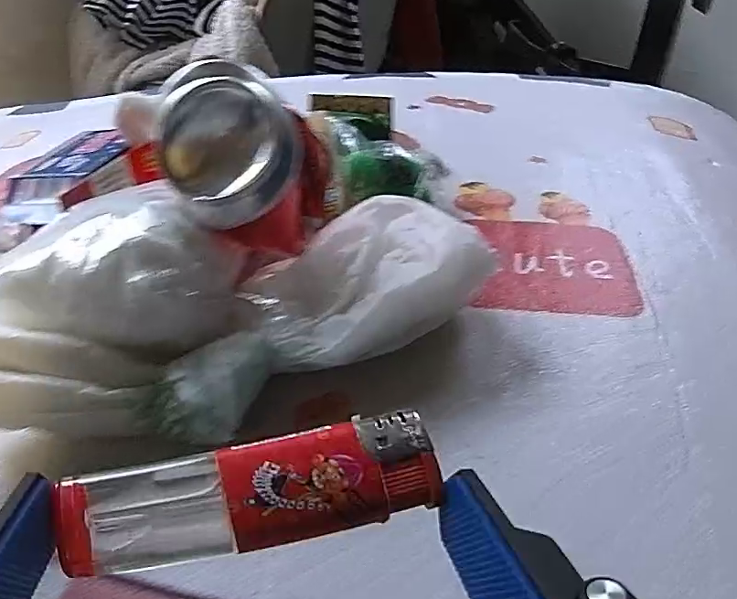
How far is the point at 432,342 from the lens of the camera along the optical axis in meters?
0.234

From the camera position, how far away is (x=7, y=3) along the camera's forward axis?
891mm

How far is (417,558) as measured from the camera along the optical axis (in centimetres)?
15.9

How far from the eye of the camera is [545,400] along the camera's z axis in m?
0.206

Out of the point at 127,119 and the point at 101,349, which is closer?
the point at 101,349

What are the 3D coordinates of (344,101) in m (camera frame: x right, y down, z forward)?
(-0.012, -0.128, 0.348)

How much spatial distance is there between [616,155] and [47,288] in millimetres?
375

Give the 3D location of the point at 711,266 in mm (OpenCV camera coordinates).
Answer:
(192, -20, 269)

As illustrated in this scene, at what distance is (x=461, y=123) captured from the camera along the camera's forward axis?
0.428 metres

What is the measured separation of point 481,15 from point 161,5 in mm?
643

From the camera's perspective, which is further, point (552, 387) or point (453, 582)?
point (552, 387)

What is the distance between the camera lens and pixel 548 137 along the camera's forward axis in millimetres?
404

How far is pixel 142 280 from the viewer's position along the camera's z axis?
18.2cm

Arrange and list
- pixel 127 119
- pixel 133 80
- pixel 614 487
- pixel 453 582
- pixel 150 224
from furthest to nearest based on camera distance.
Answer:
pixel 133 80
pixel 127 119
pixel 150 224
pixel 614 487
pixel 453 582

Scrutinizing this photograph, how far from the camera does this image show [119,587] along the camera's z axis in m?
0.151

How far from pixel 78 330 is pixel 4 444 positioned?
70 mm

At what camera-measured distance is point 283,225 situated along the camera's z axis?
22.2 centimetres

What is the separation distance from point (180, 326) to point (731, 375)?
228mm

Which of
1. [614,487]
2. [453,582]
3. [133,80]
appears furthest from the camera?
[133,80]

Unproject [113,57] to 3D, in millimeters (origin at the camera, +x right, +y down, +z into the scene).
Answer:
(-446, -458, 892)

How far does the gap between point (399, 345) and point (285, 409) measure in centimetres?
4.9

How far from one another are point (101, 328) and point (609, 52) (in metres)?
1.274

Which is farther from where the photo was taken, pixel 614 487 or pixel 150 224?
pixel 150 224
